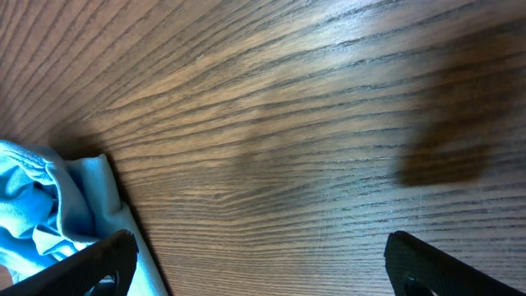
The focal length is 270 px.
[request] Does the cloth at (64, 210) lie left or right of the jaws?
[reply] Left
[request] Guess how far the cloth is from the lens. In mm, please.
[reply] Approx. 171 mm
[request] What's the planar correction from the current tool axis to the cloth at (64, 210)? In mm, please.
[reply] 127 mm to the left; 37 mm down
